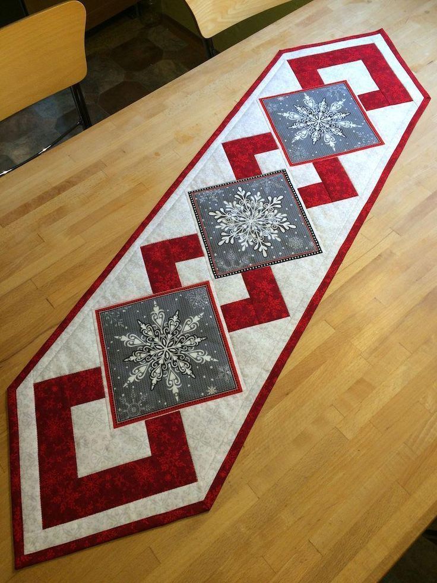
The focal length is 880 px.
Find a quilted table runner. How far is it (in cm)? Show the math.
Position in the image: (203, 301)
Endpoints: (25, 563), (386, 38)
Size in the image = √((386 − 25)² + (563 − 38)²) = 637 px
Actual size ≈ 105.0 cm
Distance = focal length × actual size ÷ size in the image = 880 × 105.0 ÷ 637 = 145.1 cm
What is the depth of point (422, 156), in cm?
165.5
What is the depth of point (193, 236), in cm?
152.6
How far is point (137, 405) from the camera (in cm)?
136.3
